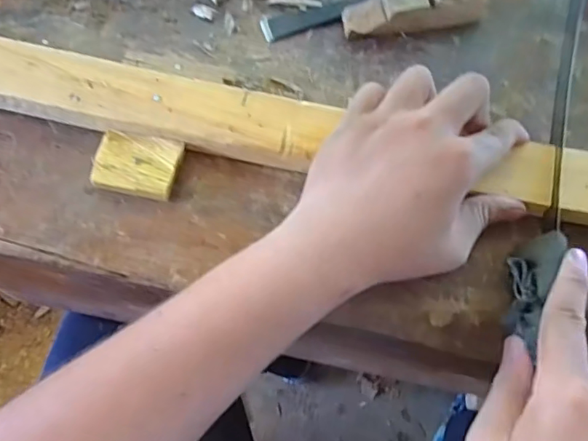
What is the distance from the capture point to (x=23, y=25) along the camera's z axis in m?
0.37

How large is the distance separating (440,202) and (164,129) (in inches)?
6.71

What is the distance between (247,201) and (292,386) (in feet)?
2.27

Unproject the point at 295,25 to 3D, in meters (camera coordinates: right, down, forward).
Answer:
(0.001, -0.139, 0.379)

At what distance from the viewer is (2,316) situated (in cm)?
100.9

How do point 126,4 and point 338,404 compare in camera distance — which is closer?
point 126,4

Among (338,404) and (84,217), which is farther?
(338,404)

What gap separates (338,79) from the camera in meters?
0.36

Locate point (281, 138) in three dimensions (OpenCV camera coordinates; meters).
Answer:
(-0.008, -0.051, 0.327)

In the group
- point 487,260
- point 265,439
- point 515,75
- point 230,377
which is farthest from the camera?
point 265,439

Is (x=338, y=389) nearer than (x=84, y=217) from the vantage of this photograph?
No

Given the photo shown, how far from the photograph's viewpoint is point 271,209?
33.5 centimetres

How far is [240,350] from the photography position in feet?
0.86

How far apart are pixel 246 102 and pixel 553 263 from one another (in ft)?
0.67

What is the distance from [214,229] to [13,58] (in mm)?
166

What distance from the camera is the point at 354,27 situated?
36.6cm

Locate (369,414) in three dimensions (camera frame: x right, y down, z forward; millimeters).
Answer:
(132, 340, 939)

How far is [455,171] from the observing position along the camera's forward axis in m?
0.27

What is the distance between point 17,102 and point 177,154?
10.8cm

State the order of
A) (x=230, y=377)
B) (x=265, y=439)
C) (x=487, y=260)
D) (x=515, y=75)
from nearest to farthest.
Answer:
(x=230, y=377) < (x=487, y=260) < (x=515, y=75) < (x=265, y=439)

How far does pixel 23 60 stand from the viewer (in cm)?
33.0

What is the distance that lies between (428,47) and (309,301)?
0.702 ft

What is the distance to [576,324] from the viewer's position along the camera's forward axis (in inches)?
10.49
